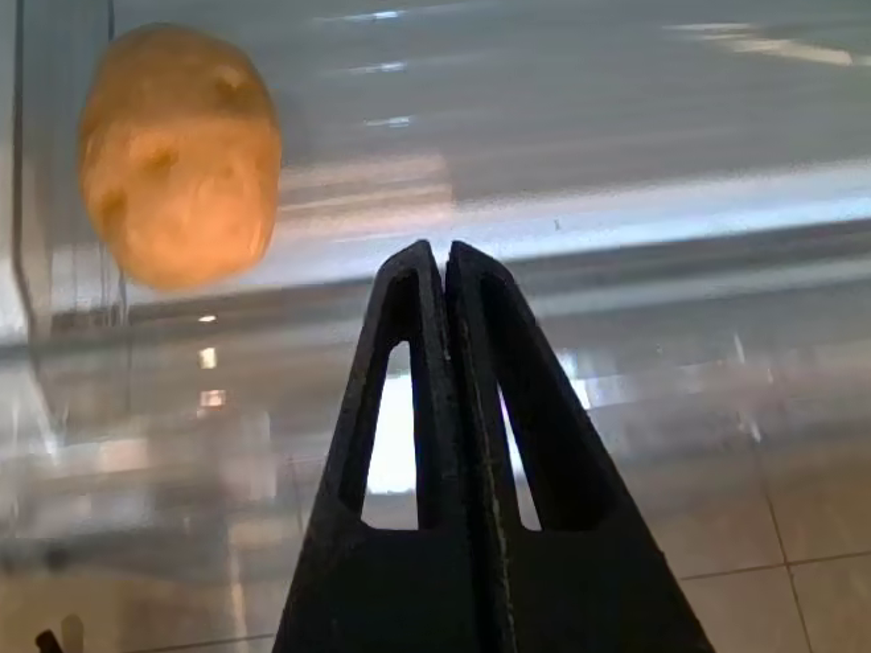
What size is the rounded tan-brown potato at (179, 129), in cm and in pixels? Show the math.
Physical size: about 8.5 cm
Opposite edges: (179, 25), (179, 290)
Size in pixels = 290 - 25 = 265 px
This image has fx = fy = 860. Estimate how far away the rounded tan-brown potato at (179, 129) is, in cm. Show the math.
Depth = focal length * physical size / size in pixels = 860 * 8.5 / 265 = 27.6 cm
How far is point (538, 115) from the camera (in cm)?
32.6
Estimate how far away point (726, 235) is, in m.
0.351
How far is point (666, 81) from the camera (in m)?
0.330
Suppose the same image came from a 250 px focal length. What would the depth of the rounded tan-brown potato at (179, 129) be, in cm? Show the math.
Depth = focal length * physical size / size in pixels = 250 * 8.5 / 265 = 8.0 cm
